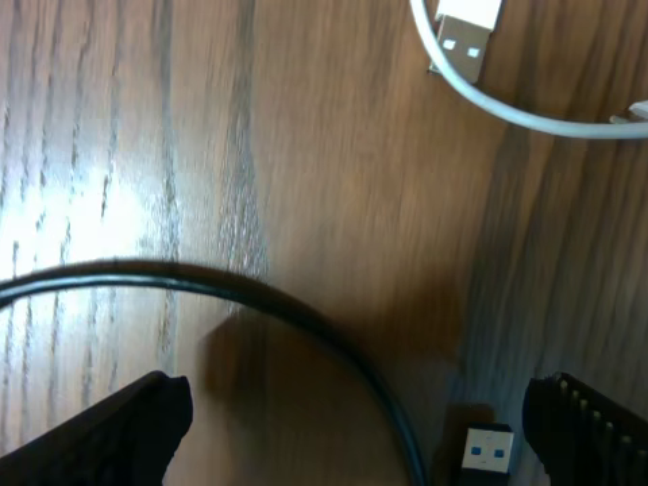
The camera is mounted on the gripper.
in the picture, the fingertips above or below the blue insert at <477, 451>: Above
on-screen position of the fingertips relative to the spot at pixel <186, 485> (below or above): Above
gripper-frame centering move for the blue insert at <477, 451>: Right 3 centimetres, then down 3 centimetres
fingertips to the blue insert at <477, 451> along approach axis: 1 centimetre
